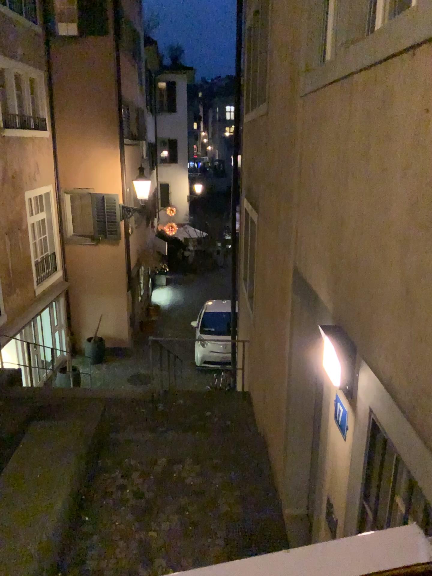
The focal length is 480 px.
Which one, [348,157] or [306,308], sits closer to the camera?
[348,157]

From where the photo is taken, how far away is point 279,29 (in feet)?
12.6

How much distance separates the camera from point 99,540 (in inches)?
154

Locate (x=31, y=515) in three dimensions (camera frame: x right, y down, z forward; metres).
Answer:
(-1.30, 1.65, 3.36)

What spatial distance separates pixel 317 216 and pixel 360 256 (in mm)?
881

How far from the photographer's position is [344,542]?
0.60m

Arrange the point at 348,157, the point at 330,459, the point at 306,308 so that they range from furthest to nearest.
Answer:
1. the point at 306,308
2. the point at 330,459
3. the point at 348,157

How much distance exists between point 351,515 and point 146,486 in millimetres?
2853

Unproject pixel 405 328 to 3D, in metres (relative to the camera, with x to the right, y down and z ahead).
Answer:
(0.64, 0.16, 1.59)

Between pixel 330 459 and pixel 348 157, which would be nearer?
pixel 348 157

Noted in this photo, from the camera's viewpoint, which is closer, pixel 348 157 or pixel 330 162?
pixel 348 157

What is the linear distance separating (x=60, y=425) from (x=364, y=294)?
3539 millimetres

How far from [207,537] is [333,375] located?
242cm

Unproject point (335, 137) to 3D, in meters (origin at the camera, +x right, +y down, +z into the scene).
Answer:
(0.62, -0.75, 2.46)

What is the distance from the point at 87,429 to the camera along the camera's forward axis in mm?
4711

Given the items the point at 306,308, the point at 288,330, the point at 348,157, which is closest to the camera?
the point at 348,157

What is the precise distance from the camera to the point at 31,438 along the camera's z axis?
4.19m

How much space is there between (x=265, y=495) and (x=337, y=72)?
12.1 ft

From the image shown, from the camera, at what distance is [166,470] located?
480 centimetres

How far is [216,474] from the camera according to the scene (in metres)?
4.76

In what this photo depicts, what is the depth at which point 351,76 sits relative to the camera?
7.07ft

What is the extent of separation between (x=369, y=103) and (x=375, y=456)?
4.77 feet

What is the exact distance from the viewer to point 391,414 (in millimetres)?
1691
